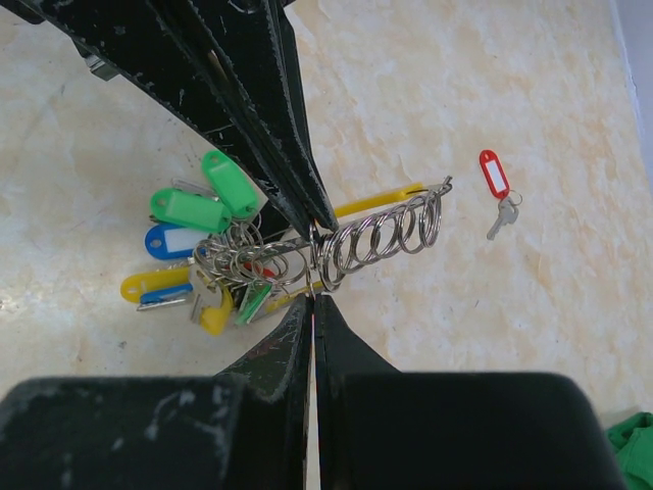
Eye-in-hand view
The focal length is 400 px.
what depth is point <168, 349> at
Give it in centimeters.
23.3 centimeters
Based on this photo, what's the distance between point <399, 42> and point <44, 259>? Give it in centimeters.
31.9 centimeters
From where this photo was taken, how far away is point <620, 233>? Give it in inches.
18.2 inches
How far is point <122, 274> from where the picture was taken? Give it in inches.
9.0 inches
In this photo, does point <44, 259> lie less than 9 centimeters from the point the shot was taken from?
nope
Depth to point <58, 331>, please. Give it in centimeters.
21.1 centimeters
